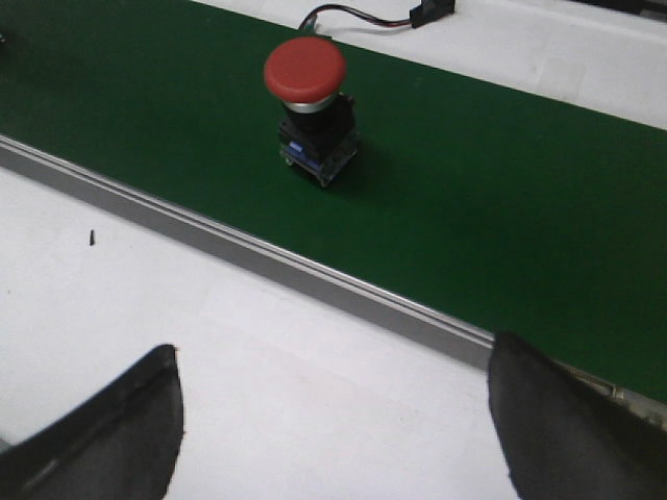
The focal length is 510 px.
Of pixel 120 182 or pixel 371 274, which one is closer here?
pixel 371 274

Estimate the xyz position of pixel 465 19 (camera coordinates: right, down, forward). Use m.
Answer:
(0.112, -0.182, 0.430)

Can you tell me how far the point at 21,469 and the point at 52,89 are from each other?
0.34m

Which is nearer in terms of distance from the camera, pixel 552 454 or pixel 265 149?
pixel 552 454

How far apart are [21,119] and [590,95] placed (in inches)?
15.57

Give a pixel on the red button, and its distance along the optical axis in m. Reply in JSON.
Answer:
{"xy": [310, 109], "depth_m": 0.237}

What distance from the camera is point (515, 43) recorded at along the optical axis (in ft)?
1.35

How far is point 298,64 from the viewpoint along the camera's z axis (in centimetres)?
23.1

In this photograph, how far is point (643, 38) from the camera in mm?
402

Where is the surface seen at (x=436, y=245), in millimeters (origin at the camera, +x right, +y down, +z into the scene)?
(56, 4, 269)

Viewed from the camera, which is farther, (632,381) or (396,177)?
(396,177)

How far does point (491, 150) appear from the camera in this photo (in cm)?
29.2

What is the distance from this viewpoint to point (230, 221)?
28.8 centimetres

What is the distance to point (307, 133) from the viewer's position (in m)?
0.26

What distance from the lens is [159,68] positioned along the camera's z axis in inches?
13.55

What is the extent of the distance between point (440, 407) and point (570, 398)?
228 mm

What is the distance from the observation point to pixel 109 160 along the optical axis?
12.40 inches

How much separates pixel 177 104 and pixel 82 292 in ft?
0.48
